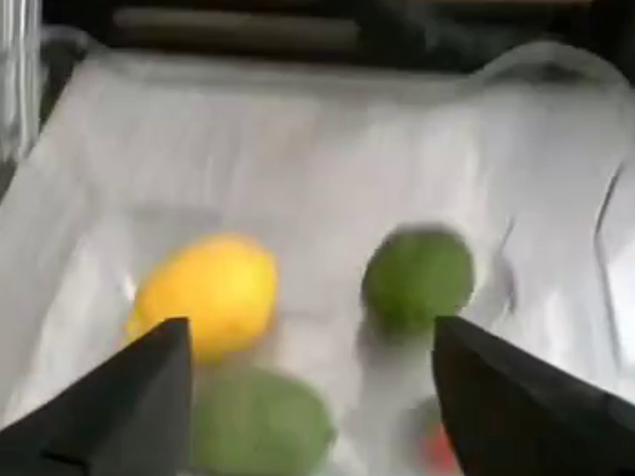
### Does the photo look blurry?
Yes, the photo looks blurry.

### closest to cam between pixel (239, 151) and the yellow lemon near (206, 297)?
The yellow lemon near (206, 297)

### What distance separates the yellow lemon near (206, 297) from pixel (40, 284) in cm?
11.7 cm

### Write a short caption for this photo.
A gripper reaches toward a few colourful, rounded items lying on a pale surface.

### I'd like the distance from the camera to pixel (286, 126). Give it in cm.
36.3 cm

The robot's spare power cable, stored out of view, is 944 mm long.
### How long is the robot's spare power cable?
The spare power cable is 944 mm long.

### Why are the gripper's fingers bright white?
The gripper's fingers aren't bright white; they are dark, close to black.

